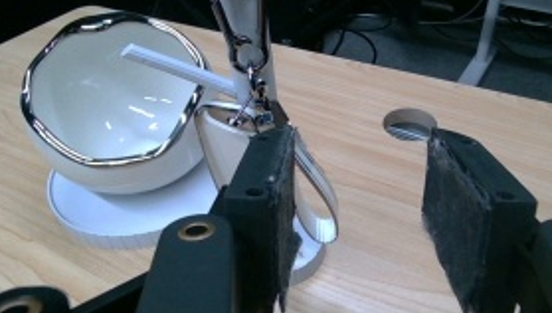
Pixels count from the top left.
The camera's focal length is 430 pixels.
[INFO] depth at the spot at [497, 260] (inches): 3
[INFO] the metal clip near [244, 20] depth value (inches): 7
[INFO] depth at the spot at [418, 62] (inches): 64
[INFO] camera proximity the spot at [38, 143] vs the spot at [171, 250]: spot at [171, 250]
[INFO] the metal clip near [244, 20] to the spot at [171, 238] dist (inches): 5
[INFO] the spot at [171, 238] depth value (inches): 3
[INFO] camera depth of the spot at [396, 62] (inches): 65
